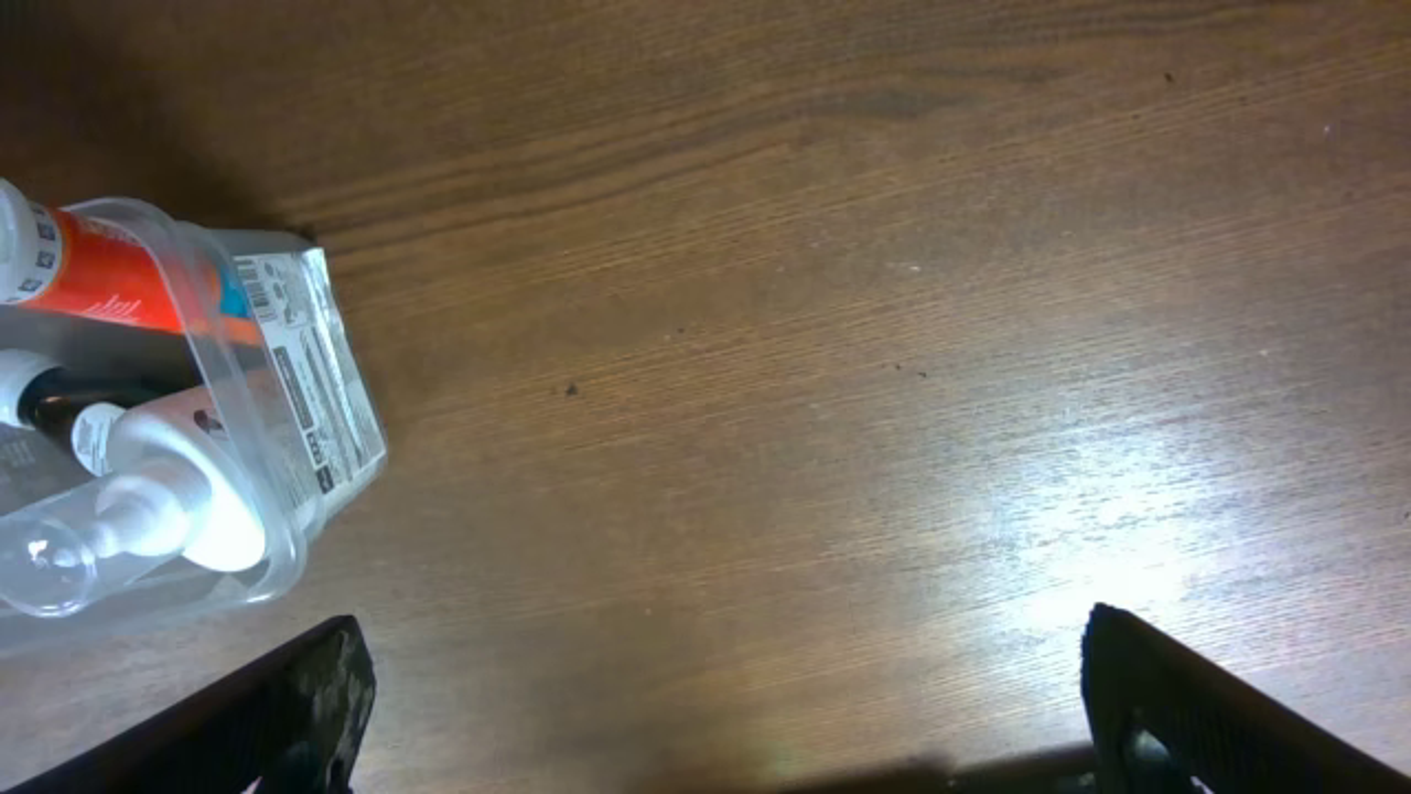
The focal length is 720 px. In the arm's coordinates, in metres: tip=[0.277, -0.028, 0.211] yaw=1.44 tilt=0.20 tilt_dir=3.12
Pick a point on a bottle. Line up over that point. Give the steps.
Bottle: at (60, 404)
Spot straight below the gripper: (714, 361)
Gap right in the picture ≈ -0.269 m
Gap up in the picture ≈ -0.014 m
Picture right, in the arm's axes = (cos(yaw), sin(yaw)) = (cos(1.44), sin(1.44)) = (0.130, 0.991)
Picture up, in the arm's axes = (-sin(yaw), cos(yaw)) = (-0.991, 0.130)
Move = gap right × picture right + gap up × picture up = -0.269 × (0.130, 0.991) + (-0.014) × (-0.991, 0.130) = (-0.021, -0.268) m
Target = tip + move = (0.277, -0.028) + (-0.021, -0.268) = (0.256, -0.296) m
Distance to move = √((-0.021)² + (-0.268)²) = 0.269 m
Lined up before the move (within 0.02 m)? 0.269 ≥ 0.02, so no
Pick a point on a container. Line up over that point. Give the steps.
Container: at (287, 393)
Spot straight below the gripper: (714, 361)
Gap right in the picture ≈ -0.149 m
Gap up in the picture ≈ 0.000 m
Picture right, in the arm's axes = (cos(yaw), sin(yaw)) = (cos(1.44), sin(1.44)) = (0.130, 0.991)
Picture up, in the arm's axes = (-sin(yaw), cos(yaw)) = (-0.991, 0.130)
Move = gap right × picture right + gap up × picture up = -0.149 × (0.130, 0.991) + 0.000 × (-0.991, 0.130) = (-0.019, -0.148) m
Target = tip + move = (0.277, -0.028) + (-0.019, -0.148) = (0.258, -0.176) m
Distance to move = √((-0.019)² + (-0.148)²) = 0.149 m
Lined up before the move (within 0.02 m)? 0.149 ≥ 0.02, so no
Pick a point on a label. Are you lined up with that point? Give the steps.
Label: at (331, 406)
Spot straight below the gripper: (714, 361)
Gap right in the picture ≈ -0.148 m
Gap up in the picture ≈ -0.011 m
Picture right, in the arm's axes = (cos(yaw), sin(yaw)) = (cos(1.44), sin(1.44)) = (0.130, 0.991)
Picture up, in the arm's axes = (-sin(yaw), cos(yaw)) = (-0.991, 0.130)
Move = gap right × picture right + gap up × picture up = -0.148 × (0.130, 0.991) + (-0.011) × (-0.991, 0.130) = (-0.008, -0.148) m
Target = tip + move = (0.277, -0.028) + (-0.008, -0.148) = (0.269, -0.176) m
Distance to move = √((-0.008)² + (-0.148)²) = 0.148 m
Lined up (within 0.02 m)? 0.148 ≥ 0.02, so no
